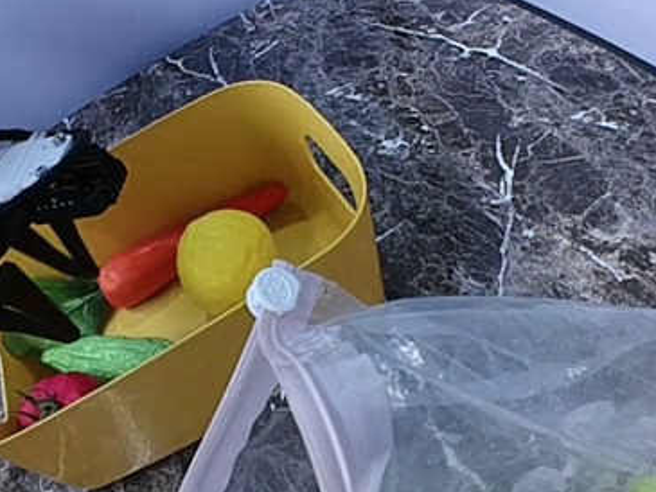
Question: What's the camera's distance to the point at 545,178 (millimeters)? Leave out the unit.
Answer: 472

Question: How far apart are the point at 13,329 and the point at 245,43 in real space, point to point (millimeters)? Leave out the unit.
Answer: 524

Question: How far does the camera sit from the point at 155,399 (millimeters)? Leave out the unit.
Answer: 338

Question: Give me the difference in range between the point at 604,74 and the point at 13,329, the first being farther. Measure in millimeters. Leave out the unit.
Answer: 203

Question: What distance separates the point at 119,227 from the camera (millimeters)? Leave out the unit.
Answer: 495

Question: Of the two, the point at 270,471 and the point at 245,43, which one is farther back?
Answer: point at 245,43

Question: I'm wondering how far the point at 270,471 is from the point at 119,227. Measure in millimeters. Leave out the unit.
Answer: 241

